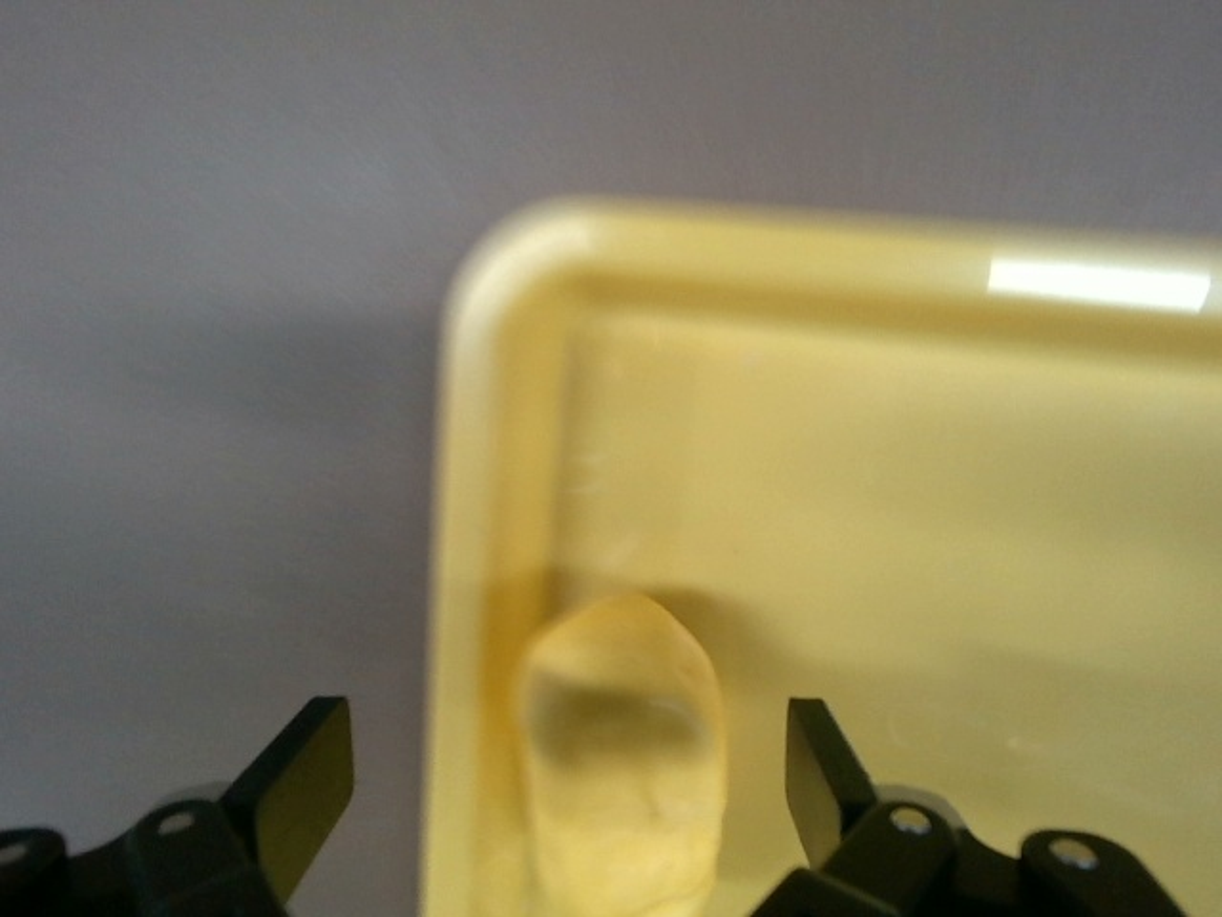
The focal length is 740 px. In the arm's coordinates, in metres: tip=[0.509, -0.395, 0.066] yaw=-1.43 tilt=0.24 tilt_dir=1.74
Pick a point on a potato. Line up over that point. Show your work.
Potato: pixel (619, 747)
Spot straight below the gripper: (611, 684)
Error right in the picture ≈ 0.003 m
Error up in the picture ≈ -0.018 m
Picture right, in the arm's axes = (cos(yaw), sin(yaw)) = (cos(-1.43), sin(-1.43)) = (0.140, -0.990)
Picture up, in the arm's axes = (-sin(yaw), cos(yaw)) = (0.990, 0.140)
Move = error right × picture right + error up × picture up = 0.003 × (0.140, -0.990) + (-0.018) × (0.990, 0.140) = (-0.017, -0.005) m
New position = tip + move = (0.509, -0.395) + (-0.017, -0.005) = (0.492, -0.400) m
Distance to move = √((-0.017)² + (-0.005)²) = 0.018 m
Lined up already (within 0.02 m)? 0.018 < 0.02, so yes
